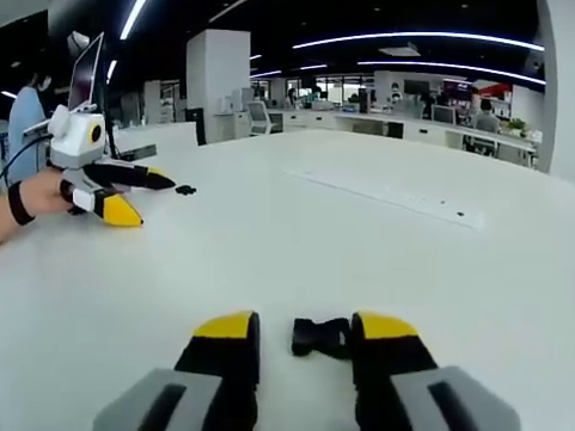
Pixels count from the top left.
Query: Can you tell me whether pixel (x=115, y=55) or pixel (x=306, y=285) is closer to the camera?
Result: pixel (x=306, y=285)
Query: From this vantage point, how far off is pixel (x=390, y=75) (centimetres)? Number only.
Result: 444.3
Query: Work out how far pixel (x=317, y=408) is from the camera's viewpoint. Answer in centimetres. Number only.
Result: 8.8
Query: If I drew a straight line from pixel (x=390, y=75) to pixel (x=276, y=356), how long would it be (centimetres)? Number only.
Result: 571.5
Query: How far is pixel (x=317, y=408) to pixel (x=289, y=195) (centimetres)? Number only.
Result: 25.0
Query: I need the actual distance from pixel (x=115, y=55) to pixel (x=463, y=250), not the on-screen one. Answer in centimetres. Number only.
Result: 619.2
Query: How far does pixel (x=276, y=356) lie from the point of view of this shot (centimetres)? Number only.
Result: 11.6
Query: In this picture, how far from the camera is pixel (x=463, y=250) (centimetres)? Number only.
Result: 18.0
